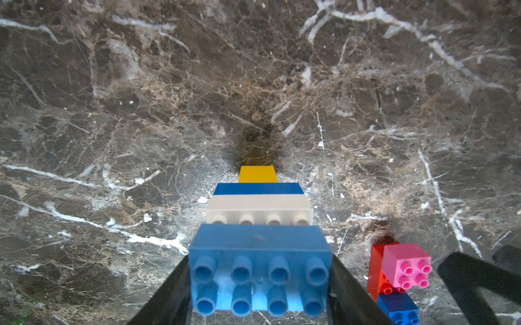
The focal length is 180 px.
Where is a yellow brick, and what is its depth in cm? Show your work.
Pixel: (254, 174)
Endpoints: (239, 174), (275, 174)
Size in the image = 275 - 239 = 36 px
True size ≈ 3.2 cm
Depth = focal length × true size / size in the image = 180 × 3.2 / 36 = 16.0 cm
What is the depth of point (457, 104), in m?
0.167
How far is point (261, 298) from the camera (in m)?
0.082
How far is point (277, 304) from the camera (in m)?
0.080
